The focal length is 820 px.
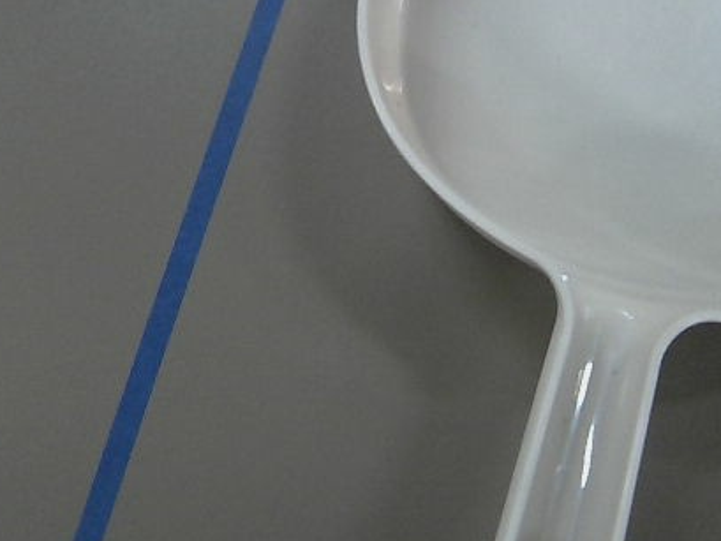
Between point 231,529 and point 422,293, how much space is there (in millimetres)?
107

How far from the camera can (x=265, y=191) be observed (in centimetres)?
30.8

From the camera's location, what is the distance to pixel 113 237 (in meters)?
0.311

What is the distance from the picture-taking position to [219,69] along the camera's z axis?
0.314 meters

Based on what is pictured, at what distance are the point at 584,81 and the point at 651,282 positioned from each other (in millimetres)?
79

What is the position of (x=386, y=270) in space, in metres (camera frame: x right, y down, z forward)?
(0.010, 0.000, 0.301)

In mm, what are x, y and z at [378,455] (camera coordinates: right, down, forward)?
(6, 65, 294)

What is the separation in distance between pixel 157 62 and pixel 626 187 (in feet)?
0.603

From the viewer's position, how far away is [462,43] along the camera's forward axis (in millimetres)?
306

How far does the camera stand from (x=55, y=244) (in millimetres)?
312

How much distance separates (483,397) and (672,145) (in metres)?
0.115

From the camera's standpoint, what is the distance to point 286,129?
0.310m

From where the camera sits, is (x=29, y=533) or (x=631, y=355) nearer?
(x=631, y=355)

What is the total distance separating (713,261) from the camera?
289mm

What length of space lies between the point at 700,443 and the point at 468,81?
0.154 m

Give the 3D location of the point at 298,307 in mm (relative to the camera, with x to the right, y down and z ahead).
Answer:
(-22, 13, 302)

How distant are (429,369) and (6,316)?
15.7 centimetres

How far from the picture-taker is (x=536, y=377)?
29.2 centimetres

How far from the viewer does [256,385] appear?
0.300 meters

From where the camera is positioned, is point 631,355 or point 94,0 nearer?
point 631,355

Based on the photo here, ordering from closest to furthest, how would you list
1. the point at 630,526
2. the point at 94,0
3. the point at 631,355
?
1. the point at 631,355
2. the point at 630,526
3. the point at 94,0

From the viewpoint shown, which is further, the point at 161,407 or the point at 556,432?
the point at 161,407

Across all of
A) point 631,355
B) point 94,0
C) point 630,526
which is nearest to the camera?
point 631,355
